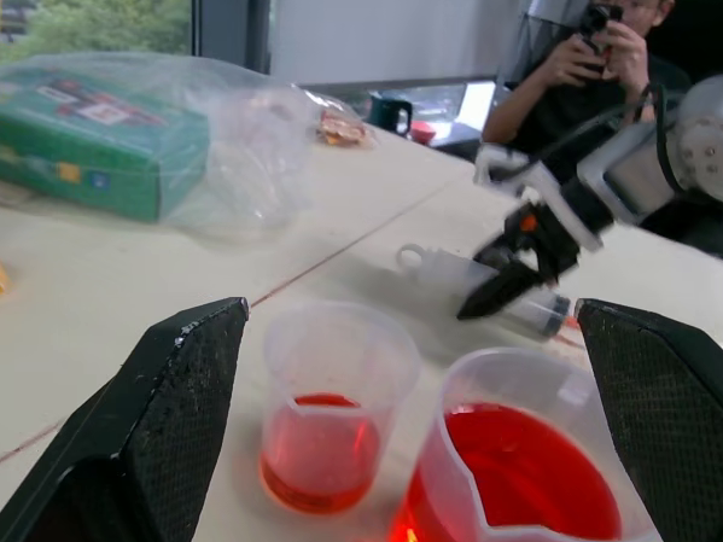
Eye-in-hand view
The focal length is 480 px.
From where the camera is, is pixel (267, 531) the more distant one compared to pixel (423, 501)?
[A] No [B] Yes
B
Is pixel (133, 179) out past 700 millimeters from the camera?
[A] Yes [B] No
B
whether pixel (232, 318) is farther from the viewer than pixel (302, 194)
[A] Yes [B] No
B
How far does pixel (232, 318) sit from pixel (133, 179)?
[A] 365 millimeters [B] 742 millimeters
A
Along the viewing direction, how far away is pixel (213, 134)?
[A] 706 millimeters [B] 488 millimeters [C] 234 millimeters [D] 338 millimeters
B
